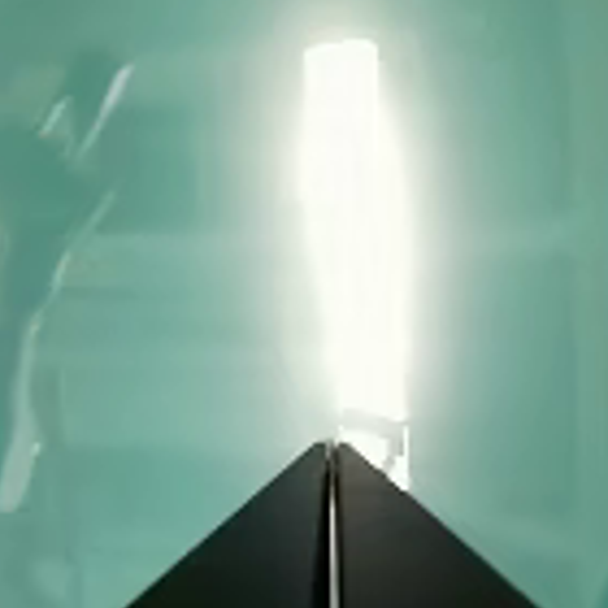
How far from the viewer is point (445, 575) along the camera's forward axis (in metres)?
0.114

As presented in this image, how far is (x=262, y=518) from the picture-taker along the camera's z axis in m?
0.132

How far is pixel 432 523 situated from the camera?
0.429 ft

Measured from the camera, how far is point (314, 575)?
0.438 feet

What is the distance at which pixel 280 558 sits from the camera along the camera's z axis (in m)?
0.121

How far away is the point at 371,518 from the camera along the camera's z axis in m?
0.132

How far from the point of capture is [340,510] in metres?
0.139

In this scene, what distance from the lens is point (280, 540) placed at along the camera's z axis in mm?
125

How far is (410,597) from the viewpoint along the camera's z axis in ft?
0.358
